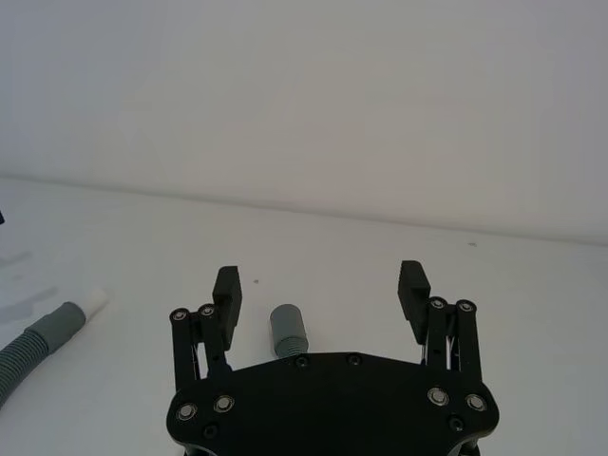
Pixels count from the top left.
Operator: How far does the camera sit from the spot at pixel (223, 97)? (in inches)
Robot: 17.4 in
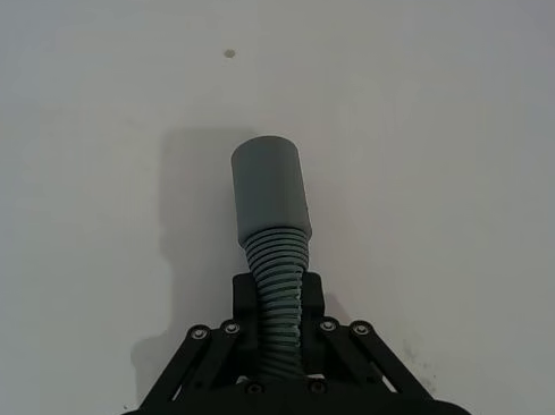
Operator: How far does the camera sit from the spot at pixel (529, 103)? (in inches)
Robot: 7.9 in
